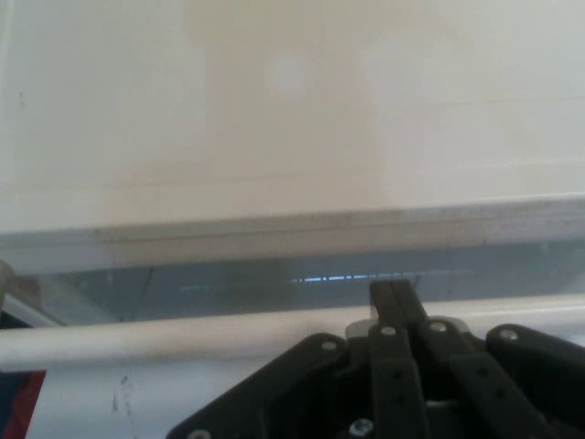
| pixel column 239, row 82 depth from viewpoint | 26.8 cm. |
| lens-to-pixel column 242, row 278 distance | 54.4 cm. |
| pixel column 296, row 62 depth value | 27.3 cm. |
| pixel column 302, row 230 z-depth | 25.4 cm. |
